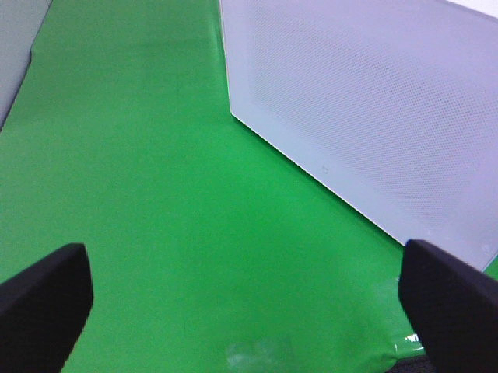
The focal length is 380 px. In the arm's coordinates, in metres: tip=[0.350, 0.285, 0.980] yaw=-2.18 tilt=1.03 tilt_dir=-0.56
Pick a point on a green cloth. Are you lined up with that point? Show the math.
Green cloth: at (232, 266)
Going straight down, the gripper lands: below the picture
Gap right in the picture ≈ -0.029 m
Gap up in the picture ≈ 0.115 m
Picture right, in the arm's axes = (cos(yaw), sin(yaw)) = (cos(-2.18), sin(-2.18)) = (-0.572, -0.820)
Picture up, in the arm's axes = (-sin(yaw), cos(yaw)) = (0.820, -0.572)
Move = gap right × picture right + gap up × picture up = -0.029 × (-0.572, -0.820) + 0.115 × (0.820, -0.572) = (0.111, -0.042) m
New position = tip + move = (0.350, 0.285) + (0.111, -0.042) = (0.461, 0.243) m
Distance to move = √(0.111² + (-0.042)²) = 0.119 m
Lined up (within 0.02 m)? 0.119 ≥ 0.02, so no
